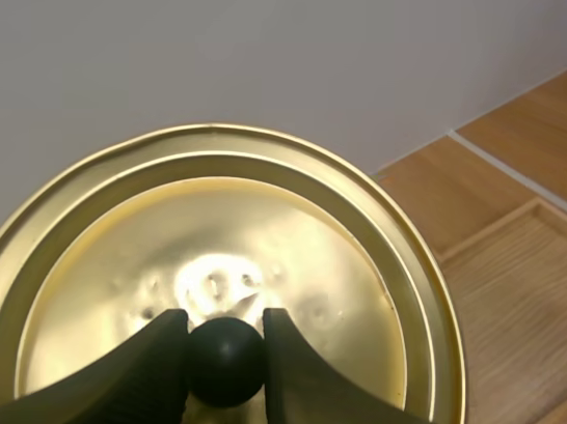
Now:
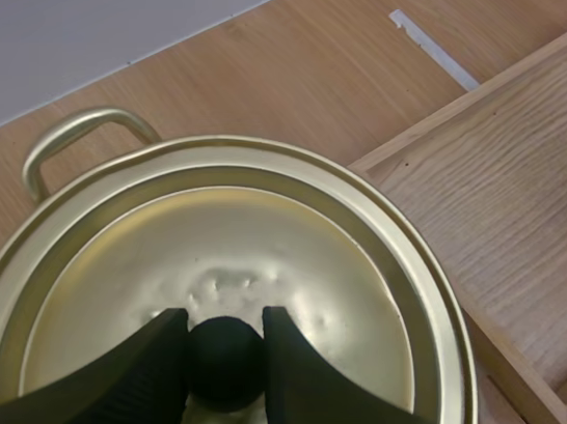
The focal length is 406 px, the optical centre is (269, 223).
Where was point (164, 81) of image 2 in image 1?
hidden
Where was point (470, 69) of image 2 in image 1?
[435, 247]
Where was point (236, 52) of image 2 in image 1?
hidden
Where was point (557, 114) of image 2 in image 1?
[491, 276]
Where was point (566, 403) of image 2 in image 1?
out of view
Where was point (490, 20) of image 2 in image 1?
[450, 212]
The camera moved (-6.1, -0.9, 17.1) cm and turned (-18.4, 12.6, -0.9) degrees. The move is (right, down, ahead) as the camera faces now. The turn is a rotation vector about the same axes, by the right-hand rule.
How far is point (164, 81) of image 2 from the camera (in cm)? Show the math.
In image 1: hidden, so can't triangulate
Depth by eye ≈ 26.6 cm
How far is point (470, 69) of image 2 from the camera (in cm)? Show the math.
In image 1: (435, 247)
Lens distortion: small
Corrected for the turn = (435, 247) rotated by (18.4, -12.6, 0.9) degrees = (341, 118)
Shift in x = 341 - 470 = -129 px
Pixels from centre = 341 - 269 = 72 px
Depth = (focal length · move right - pixels from centre · move ahead) / shift = (406 · (-6.1) - 72 · 17.1) / (-129) = (-2476.6 - 1231.2) / (-129) = -3707.8 / (-129) = 28.7 cm
